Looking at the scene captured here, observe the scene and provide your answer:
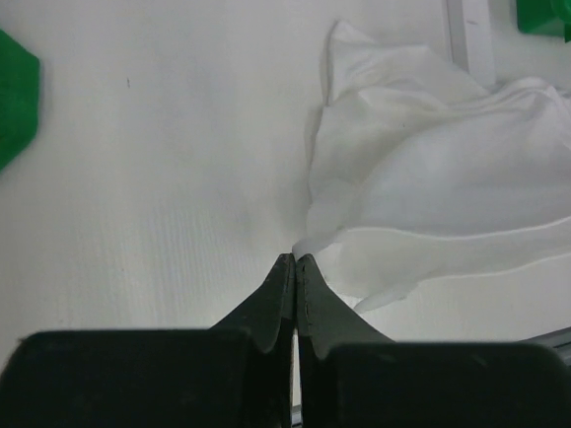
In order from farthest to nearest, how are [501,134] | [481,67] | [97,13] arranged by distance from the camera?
[481,67] → [501,134] → [97,13]

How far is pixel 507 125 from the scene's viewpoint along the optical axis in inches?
12.69

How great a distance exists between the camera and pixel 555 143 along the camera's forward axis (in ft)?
1.130

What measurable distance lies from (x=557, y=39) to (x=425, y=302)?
12.17 inches

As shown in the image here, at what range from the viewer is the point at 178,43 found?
30.1 centimetres

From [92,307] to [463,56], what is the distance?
379 millimetres

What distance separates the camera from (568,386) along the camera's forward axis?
0.030 metres

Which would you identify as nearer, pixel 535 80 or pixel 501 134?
pixel 501 134

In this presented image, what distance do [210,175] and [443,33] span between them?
0.258 meters

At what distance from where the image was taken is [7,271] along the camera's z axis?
0.271 meters

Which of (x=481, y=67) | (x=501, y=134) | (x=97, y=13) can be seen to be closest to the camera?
(x=97, y=13)

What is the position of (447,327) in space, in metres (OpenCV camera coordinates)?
(0.152, 0.107, 0.356)

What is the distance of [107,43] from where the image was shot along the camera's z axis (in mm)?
289

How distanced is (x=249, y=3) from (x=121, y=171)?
171 millimetres

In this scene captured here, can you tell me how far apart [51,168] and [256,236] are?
6.21 inches

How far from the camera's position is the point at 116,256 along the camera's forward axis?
28.8cm

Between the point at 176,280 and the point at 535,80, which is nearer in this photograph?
the point at 176,280

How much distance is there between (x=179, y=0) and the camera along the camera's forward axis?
30.2 cm

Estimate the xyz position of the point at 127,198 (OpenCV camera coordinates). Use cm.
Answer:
(-11.8, -1.1, 29.0)

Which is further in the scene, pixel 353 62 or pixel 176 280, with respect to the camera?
pixel 353 62

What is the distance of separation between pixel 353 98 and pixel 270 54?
3.05 inches

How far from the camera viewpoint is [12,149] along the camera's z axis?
0.875 ft

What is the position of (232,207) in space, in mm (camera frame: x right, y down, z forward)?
(-42, -5, 309)
